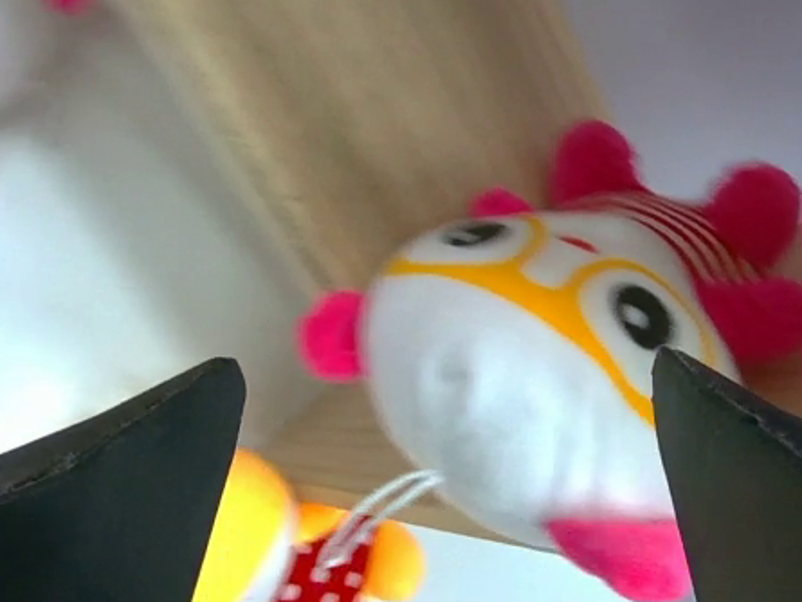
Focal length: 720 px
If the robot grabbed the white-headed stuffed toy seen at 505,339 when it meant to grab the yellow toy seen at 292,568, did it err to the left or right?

right

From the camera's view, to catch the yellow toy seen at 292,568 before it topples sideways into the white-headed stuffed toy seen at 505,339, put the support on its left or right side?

right

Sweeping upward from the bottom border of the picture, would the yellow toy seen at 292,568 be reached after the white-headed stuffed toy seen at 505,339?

no

